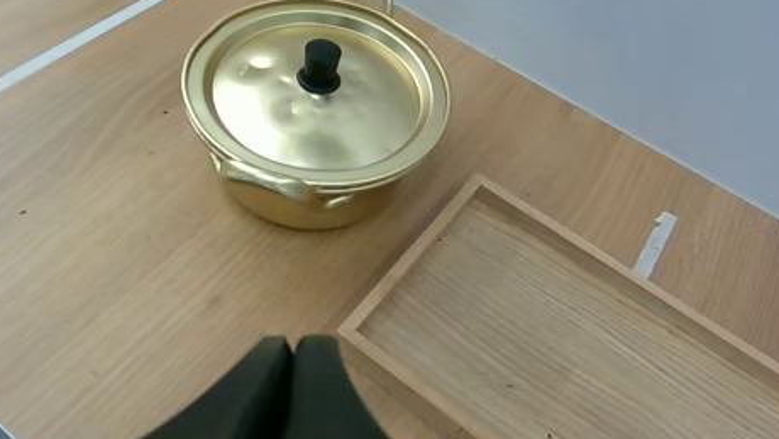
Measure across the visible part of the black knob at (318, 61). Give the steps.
Real span ≈ 3.2 cm
Endpoints: (317, 92), (320, 39)
Span in the image = √((320 - 317)² + (92 - 39)²) = 53 px
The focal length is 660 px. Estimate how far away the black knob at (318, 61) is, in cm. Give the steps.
Distance from the camera = focal length × real span / span in the image = 660 × 3.2 / 53 = 39.8 cm
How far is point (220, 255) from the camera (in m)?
0.416
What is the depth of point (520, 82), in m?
0.568
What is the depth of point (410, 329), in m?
0.394
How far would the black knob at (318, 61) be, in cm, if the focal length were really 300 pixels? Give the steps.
Distance from the camera = focal length × real span / span in the image = 300 × 3.2 / 53 = 18.1 cm
